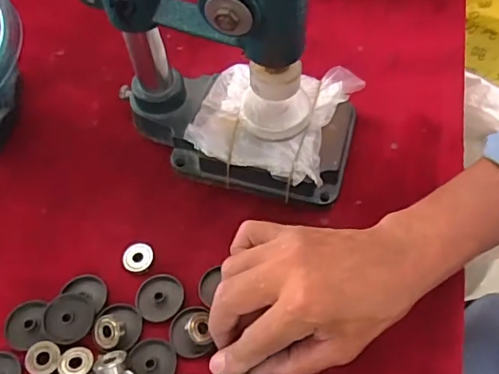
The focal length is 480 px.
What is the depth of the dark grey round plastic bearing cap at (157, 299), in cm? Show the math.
Endpoints: (136, 299), (184, 299)
Physical span ≈ 3.5 cm
Apparent span = 184 - 136 = 48 px
Depth = focal length · physical span / apparent span = 480 · 3.5 / 48 = 35.0 cm
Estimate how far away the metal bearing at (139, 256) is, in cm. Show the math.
Endpoints: (121, 258), (154, 258)
Physical span ≈ 2.4 cm
Apparent span = 154 - 121 = 33 px
Depth = focal length · physical span / apparent span = 480 · 2.4 / 33 = 34.9 cm
